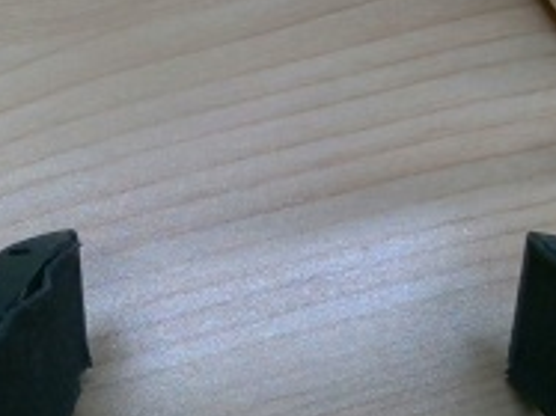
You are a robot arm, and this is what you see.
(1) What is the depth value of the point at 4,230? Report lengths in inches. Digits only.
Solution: 4.5
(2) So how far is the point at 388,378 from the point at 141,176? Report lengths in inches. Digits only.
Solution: 2.3
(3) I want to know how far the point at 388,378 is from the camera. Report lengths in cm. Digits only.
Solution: 10.5
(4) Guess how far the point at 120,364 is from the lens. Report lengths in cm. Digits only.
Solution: 10.2
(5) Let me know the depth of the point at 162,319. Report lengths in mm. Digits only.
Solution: 107
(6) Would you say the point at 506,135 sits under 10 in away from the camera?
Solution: Yes.
